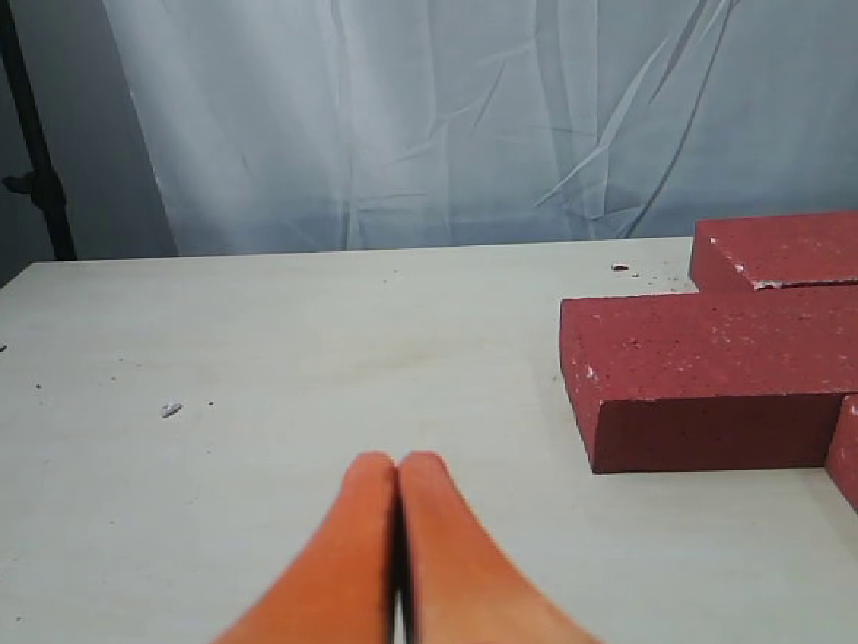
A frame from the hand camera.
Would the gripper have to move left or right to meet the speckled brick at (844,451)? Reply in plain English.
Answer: Easy: right.
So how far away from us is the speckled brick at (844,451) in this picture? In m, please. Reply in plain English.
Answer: The speckled brick at (844,451) sits about 0.376 m away.
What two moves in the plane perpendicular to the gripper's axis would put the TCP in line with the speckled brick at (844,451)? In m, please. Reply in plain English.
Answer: The alignment correction needed for the speckled brick at (844,451) in the gripper's frame is 0.234 m right and 0.125 m down.
